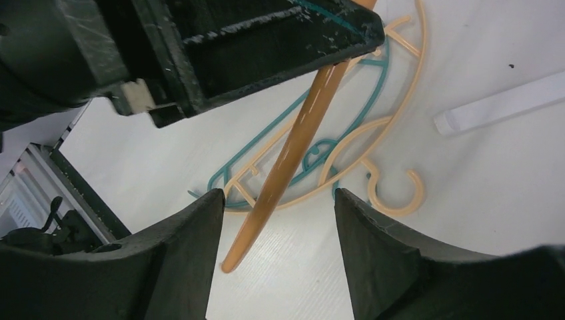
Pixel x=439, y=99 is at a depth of 37.4 cm.
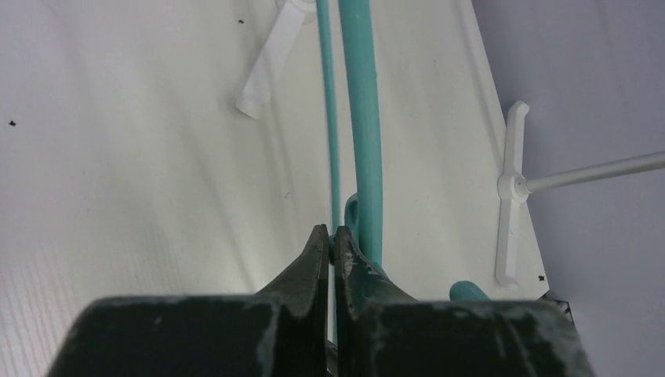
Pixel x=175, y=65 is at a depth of 34.4 cm.
